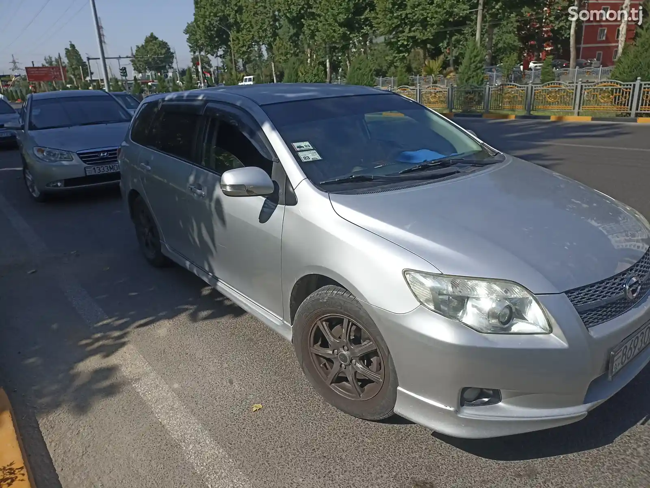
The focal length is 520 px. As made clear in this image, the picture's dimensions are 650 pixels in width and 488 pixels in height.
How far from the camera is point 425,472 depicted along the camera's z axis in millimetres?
2445

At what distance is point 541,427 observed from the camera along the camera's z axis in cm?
226

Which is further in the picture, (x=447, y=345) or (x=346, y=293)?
(x=346, y=293)

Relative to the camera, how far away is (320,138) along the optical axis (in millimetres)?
3285

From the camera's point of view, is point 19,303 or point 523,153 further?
point 523,153

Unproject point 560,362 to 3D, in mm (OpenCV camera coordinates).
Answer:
(978, 490, 2156)

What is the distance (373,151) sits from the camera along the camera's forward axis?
3348 mm

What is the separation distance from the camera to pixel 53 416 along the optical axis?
3.01 metres

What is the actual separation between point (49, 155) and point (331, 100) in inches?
228

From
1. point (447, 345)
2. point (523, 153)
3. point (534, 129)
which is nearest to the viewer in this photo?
point (447, 345)

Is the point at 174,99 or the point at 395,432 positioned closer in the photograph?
the point at 395,432

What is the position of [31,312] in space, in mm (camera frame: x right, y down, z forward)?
(-2494, 582, 4414)

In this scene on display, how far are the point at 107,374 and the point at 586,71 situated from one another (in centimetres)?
3541

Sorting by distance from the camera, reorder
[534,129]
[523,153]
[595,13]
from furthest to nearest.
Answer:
[595,13] > [534,129] > [523,153]

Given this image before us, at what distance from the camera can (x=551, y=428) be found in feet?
8.38

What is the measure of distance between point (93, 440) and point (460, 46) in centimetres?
4864

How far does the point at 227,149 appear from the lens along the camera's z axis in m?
3.58

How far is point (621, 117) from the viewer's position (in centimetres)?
1770

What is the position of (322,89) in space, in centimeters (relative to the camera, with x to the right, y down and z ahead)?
(-2, -118, 395)

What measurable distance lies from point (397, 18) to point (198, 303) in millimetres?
43731

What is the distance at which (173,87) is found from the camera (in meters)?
54.2

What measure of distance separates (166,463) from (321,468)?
78 cm

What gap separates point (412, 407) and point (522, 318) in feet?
2.16
